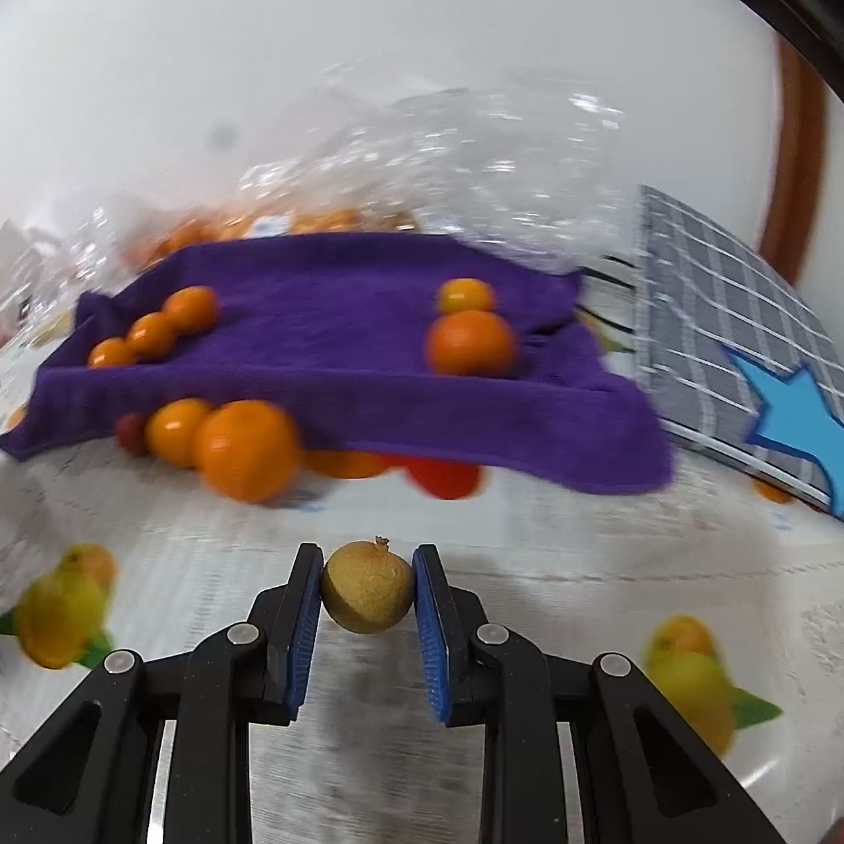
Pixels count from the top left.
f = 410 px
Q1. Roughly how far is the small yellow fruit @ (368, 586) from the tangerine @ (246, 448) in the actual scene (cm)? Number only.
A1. 7.4

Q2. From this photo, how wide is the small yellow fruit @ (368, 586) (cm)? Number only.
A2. 2.5

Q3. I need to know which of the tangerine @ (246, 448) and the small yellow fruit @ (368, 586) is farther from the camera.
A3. tangerine

